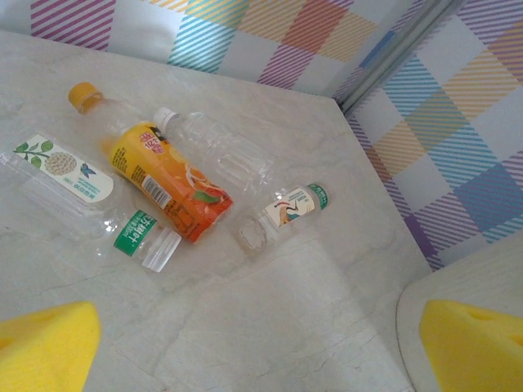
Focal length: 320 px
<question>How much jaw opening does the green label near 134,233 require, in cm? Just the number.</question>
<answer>1.8</answer>
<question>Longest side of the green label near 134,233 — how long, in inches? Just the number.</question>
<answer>1.5</answer>
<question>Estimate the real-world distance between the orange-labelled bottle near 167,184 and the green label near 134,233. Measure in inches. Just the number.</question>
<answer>2.4</answer>
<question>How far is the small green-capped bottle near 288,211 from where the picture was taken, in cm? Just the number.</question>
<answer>36.4</answer>
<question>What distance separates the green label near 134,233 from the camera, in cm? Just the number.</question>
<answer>27.5</answer>
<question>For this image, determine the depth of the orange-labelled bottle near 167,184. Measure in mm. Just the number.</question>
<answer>311</answer>
